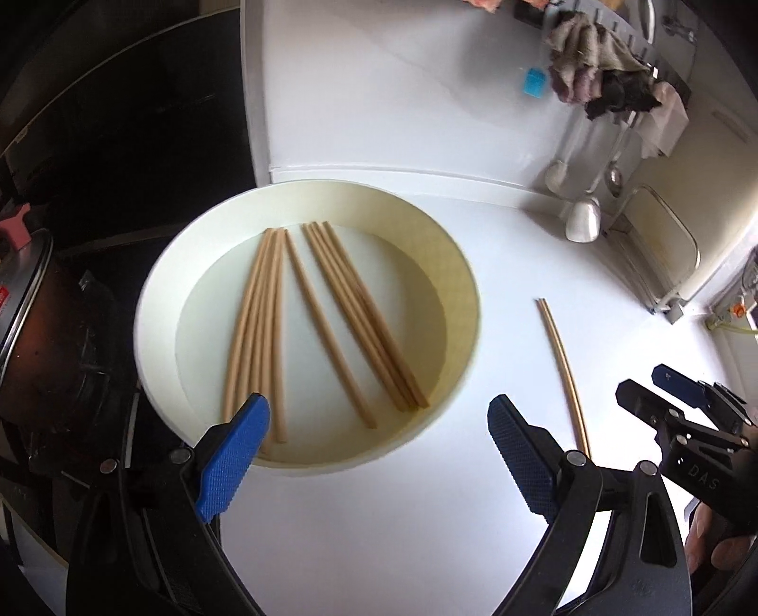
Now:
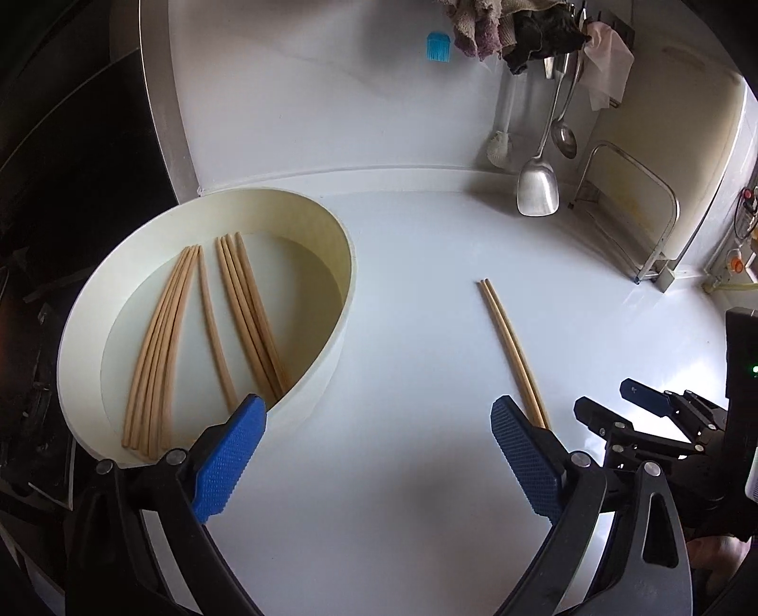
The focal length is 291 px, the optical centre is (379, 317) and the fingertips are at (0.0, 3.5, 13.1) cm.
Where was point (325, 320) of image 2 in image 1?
[435, 324]
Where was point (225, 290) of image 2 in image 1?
[326, 280]
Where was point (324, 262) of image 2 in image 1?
[421, 268]
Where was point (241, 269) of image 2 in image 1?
[341, 261]
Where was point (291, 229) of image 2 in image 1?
[385, 229]
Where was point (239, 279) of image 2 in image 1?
[342, 271]
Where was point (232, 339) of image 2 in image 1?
[343, 331]
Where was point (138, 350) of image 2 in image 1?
[228, 330]
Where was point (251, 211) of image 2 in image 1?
[344, 204]
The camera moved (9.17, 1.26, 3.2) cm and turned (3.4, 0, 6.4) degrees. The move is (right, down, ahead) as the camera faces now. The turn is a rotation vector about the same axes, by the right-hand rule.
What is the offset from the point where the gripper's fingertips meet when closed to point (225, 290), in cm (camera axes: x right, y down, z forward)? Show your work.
Match in image 1: (326, 280)
Lens distortion: too large to triangulate
Depth ≈ 24.8 cm
Right of the camera ≈ -14.5 cm
Down from the camera ≈ -2.5 cm
From the fingertips = (right, down, depth) - fingertips = (-14.5, -2.5, 24.8) - (0.0, 3.5, 13.1) = (-14.5, -6.0, 11.7) cm
If I closed now, would that point be between the fingertips? no
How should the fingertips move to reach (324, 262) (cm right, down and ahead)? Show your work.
Match in image 1: (421, 268)
Lens distortion: small
Without the rotation = (421, 268) rotated by (-3.4, 0, -6.4) degrees = (416, 281)
Parallax in x = 416 - 324 = 92 px
Pixels from centre = 416 - 379 = 37 px
Depth = (focal length · move right - pixels from centre · move ahead) / parallax = (291 · 9.17 - 37 · 3.2) / 92 = (2668.47 - 118.4) / 92 = 2550.07 / 92 = 27.7 cm
Right of the camera = (x - centre x) · depth / focal length = (324 - 379) · 27.7 / 291 = -5.2 cm
Down from the camera = (y - centre y) · depth / focal length = (262 - 317) · 27.7 / 291 = -5.2 cm
From the fingertips = (right, down, depth) - fingertips = (-5.2, -5.2, 27.7) - (0.0, 3.5, 13.1) = (-5.2, -8.7, 14.6) cm
If I closed now, would that point be between the fingertips? no
